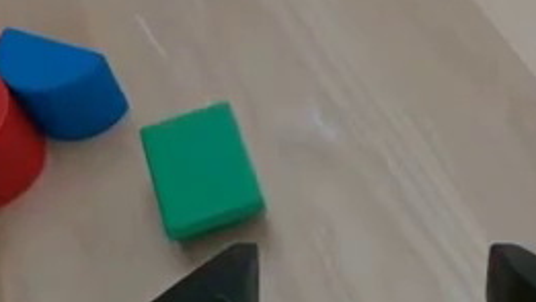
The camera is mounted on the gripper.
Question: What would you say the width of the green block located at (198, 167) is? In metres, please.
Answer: Approx. 0.030 metres.

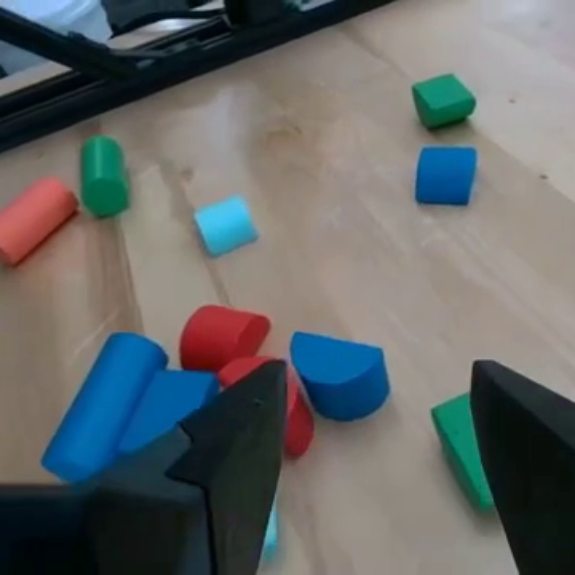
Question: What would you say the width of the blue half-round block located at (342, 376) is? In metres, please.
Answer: Approx. 0.035 metres.

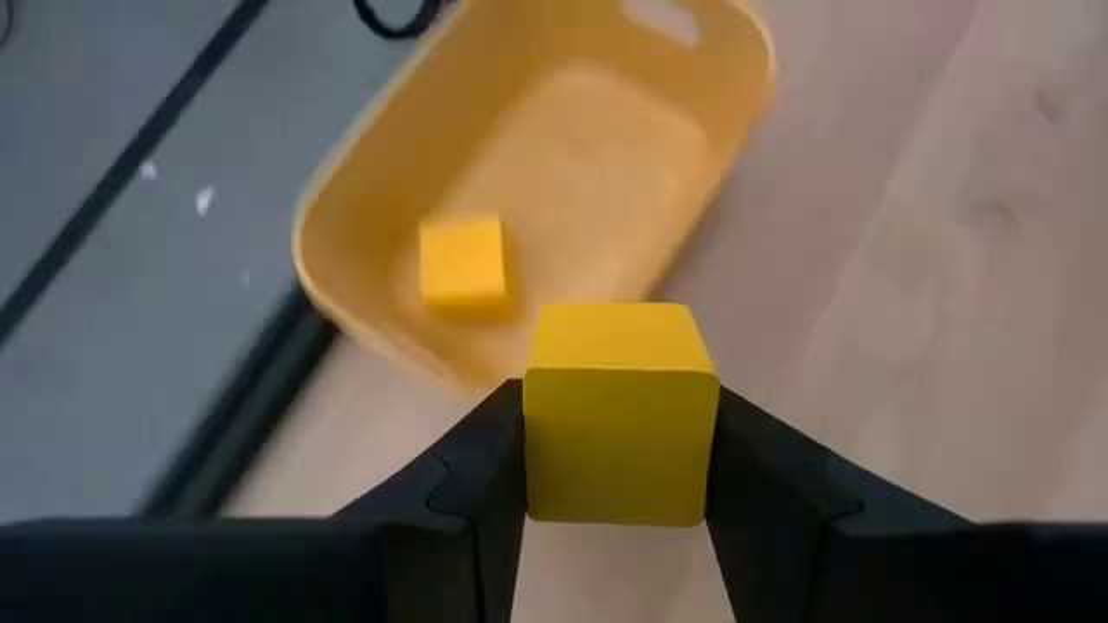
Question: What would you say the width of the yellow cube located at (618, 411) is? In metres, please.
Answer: Approx. 0.030 metres.

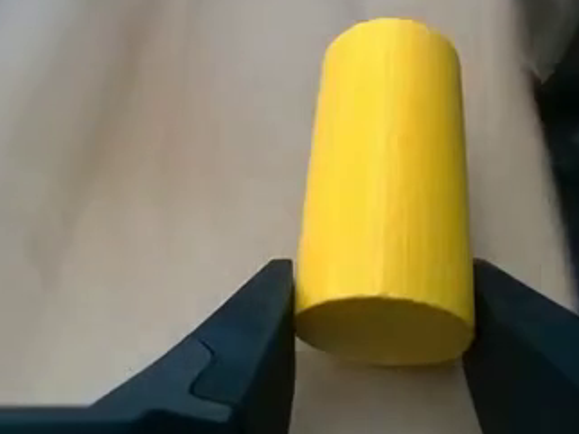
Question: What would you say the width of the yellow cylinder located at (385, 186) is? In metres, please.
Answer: Approx. 0.026 metres.

